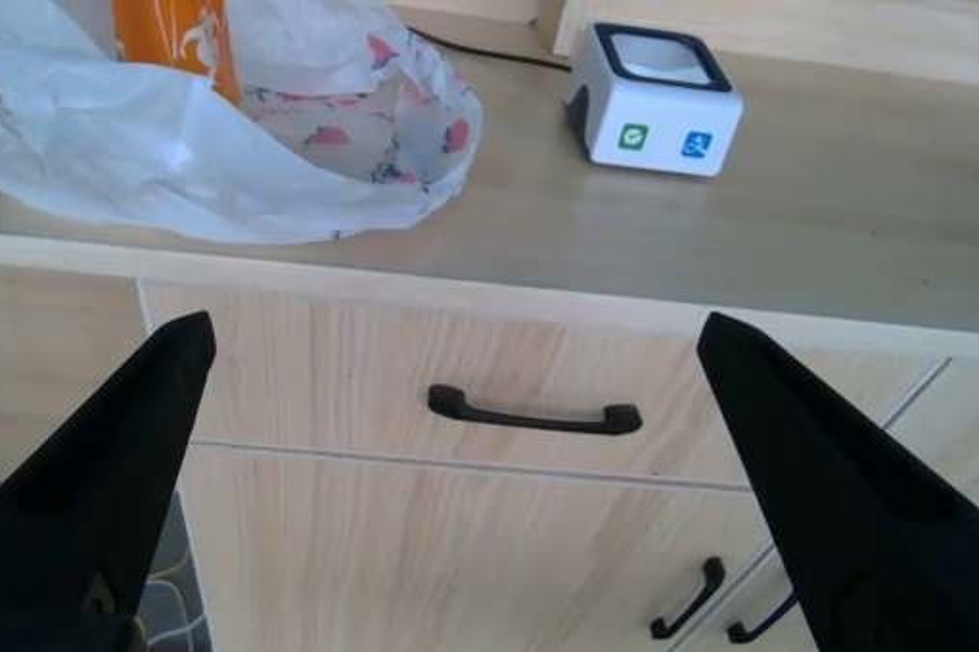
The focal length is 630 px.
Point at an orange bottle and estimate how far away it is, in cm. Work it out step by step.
Location: (171, 29)
Opposite edges: (123, 52), (230, 52)
Size in the image = 230 - 123 = 107 px
Actual size ≈ 5.9 cm
Depth = focal length · actual size / size in the image = 630 · 5.9 / 107 = 34.7 cm
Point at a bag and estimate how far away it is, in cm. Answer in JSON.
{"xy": [119, 144], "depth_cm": 24.7}
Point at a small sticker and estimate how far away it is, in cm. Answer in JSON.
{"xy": [635, 135], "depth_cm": 43.0}
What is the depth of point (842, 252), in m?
0.40
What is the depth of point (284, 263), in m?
0.31
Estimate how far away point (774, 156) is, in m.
0.51
